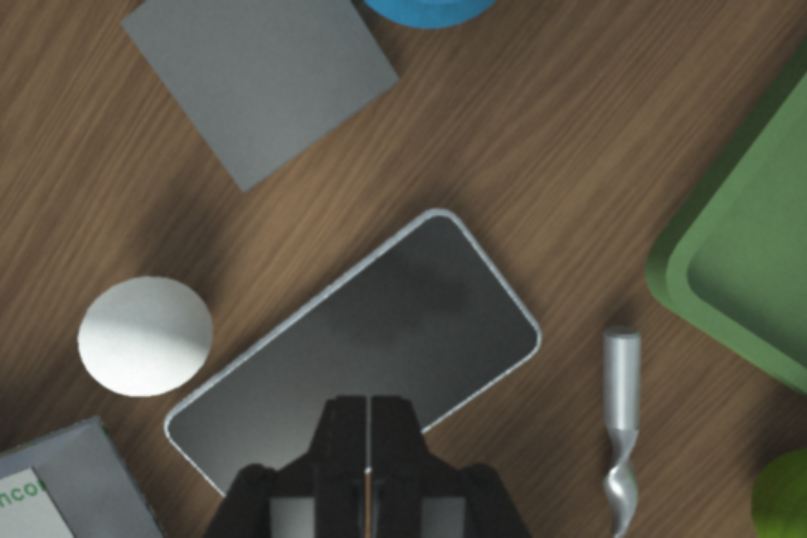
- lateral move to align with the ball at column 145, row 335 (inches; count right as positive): -3
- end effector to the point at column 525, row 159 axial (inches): 2
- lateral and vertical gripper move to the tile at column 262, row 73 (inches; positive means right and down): -1, -4
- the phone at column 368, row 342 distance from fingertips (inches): 2
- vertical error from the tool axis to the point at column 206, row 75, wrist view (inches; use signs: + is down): -4
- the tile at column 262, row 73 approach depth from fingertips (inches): 2
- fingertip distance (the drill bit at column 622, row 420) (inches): 4
